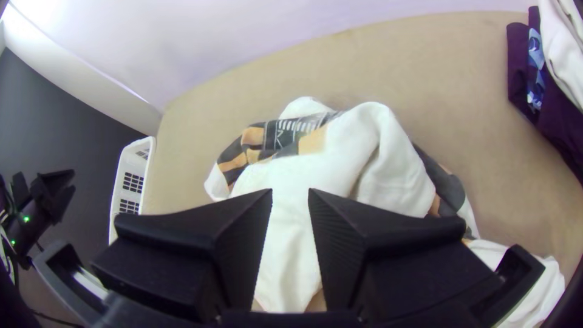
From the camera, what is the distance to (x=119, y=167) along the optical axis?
692 mm

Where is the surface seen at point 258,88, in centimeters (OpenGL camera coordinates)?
(-6.7, 9.9, -40.2)

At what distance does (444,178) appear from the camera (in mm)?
161

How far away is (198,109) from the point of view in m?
0.486

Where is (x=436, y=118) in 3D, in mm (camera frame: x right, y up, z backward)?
(188, 27, -224)

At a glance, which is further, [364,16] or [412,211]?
[364,16]

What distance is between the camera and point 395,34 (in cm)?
29.8

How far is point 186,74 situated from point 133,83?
311mm

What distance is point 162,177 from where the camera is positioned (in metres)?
0.470

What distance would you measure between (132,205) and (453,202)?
107.6 centimetres

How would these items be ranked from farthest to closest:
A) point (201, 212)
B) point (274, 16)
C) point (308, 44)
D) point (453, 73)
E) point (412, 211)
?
point (274, 16) → point (308, 44) → point (453, 73) → point (412, 211) → point (201, 212)

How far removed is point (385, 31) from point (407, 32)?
1.57 inches

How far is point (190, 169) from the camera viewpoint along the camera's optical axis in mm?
415

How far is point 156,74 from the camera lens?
647 millimetres

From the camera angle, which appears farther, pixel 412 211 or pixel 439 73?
pixel 439 73

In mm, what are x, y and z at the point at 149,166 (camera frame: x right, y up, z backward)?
(-429, -83, -516)

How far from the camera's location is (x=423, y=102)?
0.240m

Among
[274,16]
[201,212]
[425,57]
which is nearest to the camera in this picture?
[201,212]

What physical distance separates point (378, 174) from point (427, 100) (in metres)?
0.167

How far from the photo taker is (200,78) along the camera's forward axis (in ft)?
2.230

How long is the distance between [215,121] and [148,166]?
305 millimetres

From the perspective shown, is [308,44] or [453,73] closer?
[453,73]

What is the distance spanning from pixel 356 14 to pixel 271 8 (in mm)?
205
